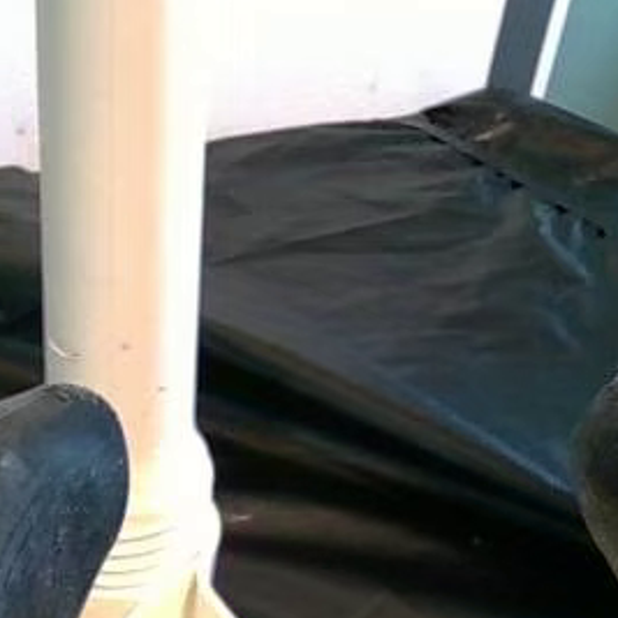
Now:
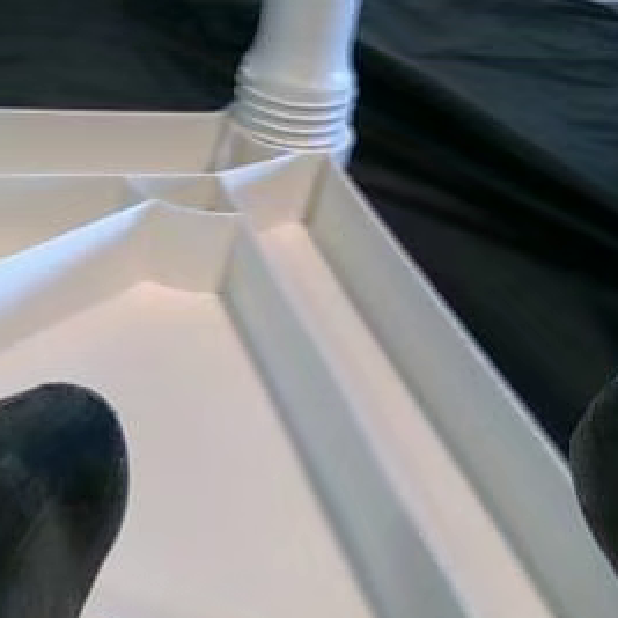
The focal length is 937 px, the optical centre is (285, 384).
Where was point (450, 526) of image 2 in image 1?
out of view
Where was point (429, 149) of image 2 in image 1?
[314, 451]
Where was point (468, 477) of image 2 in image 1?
out of view
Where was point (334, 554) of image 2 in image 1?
out of view
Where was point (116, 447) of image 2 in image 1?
on the gripper
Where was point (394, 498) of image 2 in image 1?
out of view
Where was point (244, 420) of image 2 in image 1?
out of view
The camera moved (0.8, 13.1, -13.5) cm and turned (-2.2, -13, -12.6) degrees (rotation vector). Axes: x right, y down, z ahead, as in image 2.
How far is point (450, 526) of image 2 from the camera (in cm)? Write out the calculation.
In image 1: out of view, so can't triangulate
Estimated depth ≈ 25.0 cm
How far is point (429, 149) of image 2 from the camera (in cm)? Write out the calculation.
In image 1: (314, 451)
Lens distortion: small
Corrected for the turn = (314, 451) rotated by (2.2, 13, 12.6) degrees = (518, 445)
Parallax in y = 445 - 149 = 296 px
Pixels from centre = 445 - 384 = 61 px
Depth = (focal length × move down - pixels from centre × move ahead) / parallax = (937 × 13.1 - 61 × (-13.5)) / 296 = (12274.7 - (-823.5)) / 296 = 13098.2 / 296 = 44.3 cm
